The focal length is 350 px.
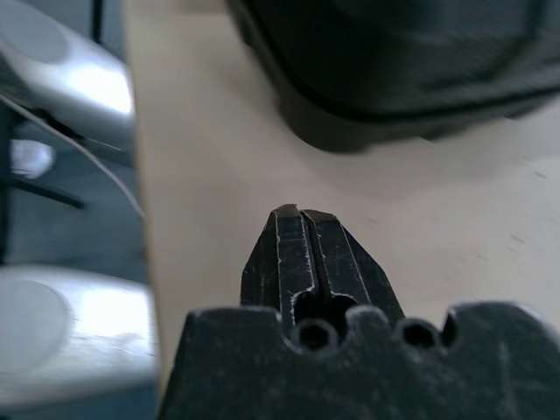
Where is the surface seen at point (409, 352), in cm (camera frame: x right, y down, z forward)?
(1.9, 2.2, 5.2)

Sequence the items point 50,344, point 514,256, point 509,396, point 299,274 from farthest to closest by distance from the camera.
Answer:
point 50,344, point 514,256, point 299,274, point 509,396

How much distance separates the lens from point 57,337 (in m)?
0.256

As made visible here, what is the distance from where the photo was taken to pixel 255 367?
0.051 m

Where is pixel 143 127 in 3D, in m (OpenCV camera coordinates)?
(-0.054, -0.031, 0.138)

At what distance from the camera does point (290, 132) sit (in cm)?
14.9

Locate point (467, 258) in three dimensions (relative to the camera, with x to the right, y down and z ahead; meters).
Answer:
(0.074, 0.021, 0.138)

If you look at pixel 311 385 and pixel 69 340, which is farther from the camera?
pixel 69 340

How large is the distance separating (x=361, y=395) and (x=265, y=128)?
0.118 meters

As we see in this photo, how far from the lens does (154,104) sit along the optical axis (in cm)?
14.2

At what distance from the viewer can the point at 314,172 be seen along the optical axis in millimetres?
144

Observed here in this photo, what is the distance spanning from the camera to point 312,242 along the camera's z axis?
0.248 ft

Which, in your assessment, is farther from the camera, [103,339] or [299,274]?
[103,339]

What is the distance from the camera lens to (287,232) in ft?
0.251

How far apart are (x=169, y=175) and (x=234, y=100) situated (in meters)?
0.045

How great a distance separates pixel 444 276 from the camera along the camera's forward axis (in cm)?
13.3

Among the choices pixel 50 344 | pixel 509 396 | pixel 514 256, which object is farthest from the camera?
pixel 50 344

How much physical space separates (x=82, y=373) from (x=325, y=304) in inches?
10.54

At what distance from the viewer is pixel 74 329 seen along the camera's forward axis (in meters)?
0.263

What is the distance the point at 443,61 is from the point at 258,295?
0.287 ft

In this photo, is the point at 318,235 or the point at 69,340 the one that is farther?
the point at 69,340

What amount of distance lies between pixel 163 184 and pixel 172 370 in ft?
0.297

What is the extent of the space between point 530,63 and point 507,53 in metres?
0.016
